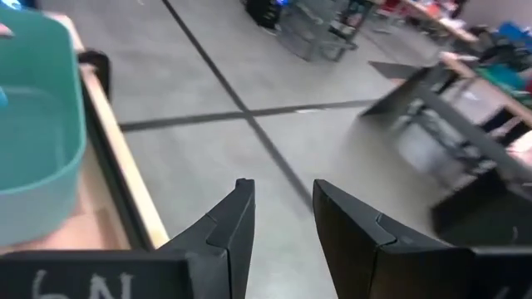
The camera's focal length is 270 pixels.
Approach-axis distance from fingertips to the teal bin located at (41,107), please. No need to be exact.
About 29 centimetres
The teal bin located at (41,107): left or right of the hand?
Left
